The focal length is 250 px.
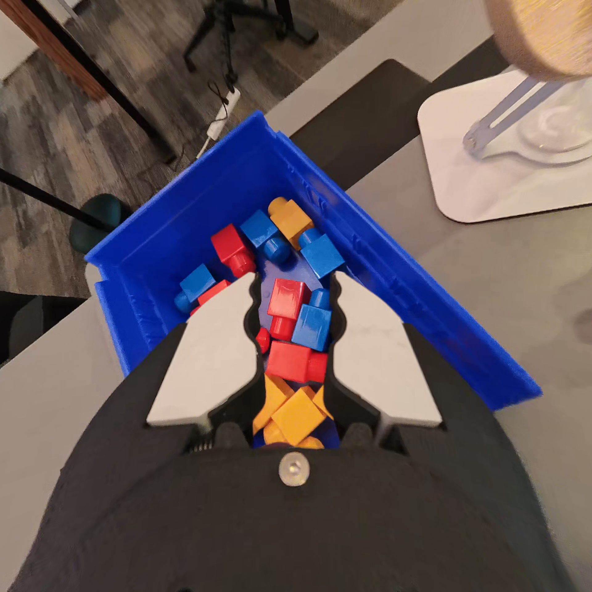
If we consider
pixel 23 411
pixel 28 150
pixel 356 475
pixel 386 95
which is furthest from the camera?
pixel 28 150

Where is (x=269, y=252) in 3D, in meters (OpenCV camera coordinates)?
(-0.028, -0.046, 0.266)

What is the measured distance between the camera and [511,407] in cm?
20.3

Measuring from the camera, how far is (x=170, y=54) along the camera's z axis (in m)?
1.745

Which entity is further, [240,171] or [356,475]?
[240,171]

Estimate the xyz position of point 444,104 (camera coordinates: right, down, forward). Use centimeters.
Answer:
(16.8, -21.7, 28.1)

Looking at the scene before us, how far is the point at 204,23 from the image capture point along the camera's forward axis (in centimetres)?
144.9

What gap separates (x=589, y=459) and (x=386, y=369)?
240mm

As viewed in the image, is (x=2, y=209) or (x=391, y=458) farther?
(x=2, y=209)

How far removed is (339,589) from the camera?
0.119 ft

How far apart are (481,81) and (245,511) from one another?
0.419 meters

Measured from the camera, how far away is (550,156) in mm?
233

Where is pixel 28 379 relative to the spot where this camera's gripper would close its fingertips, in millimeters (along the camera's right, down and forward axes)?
(-447, 151, 273)

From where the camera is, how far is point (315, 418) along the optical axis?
8.25 inches

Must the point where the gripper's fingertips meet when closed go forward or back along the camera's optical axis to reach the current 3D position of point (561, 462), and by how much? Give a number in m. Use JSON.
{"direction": "forward", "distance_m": 0.044}

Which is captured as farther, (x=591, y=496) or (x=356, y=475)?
(x=591, y=496)

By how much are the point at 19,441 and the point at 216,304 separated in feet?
1.777

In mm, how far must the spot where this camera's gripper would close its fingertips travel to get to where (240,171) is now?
167

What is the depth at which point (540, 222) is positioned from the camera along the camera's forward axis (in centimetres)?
23.0

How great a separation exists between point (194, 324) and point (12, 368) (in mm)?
584

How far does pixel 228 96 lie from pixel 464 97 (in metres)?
1.402

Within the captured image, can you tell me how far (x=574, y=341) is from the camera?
202mm

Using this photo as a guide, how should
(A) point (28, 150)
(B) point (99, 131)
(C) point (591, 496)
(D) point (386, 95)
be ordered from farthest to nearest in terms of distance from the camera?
(A) point (28, 150) → (B) point (99, 131) → (D) point (386, 95) → (C) point (591, 496)

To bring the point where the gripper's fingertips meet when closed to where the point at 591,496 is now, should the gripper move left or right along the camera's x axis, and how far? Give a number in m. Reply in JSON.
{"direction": "right", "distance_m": 0.212}

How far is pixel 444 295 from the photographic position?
14.3 centimetres

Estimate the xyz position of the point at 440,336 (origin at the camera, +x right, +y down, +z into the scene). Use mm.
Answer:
(101, 29, 174)

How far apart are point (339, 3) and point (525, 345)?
2.088m
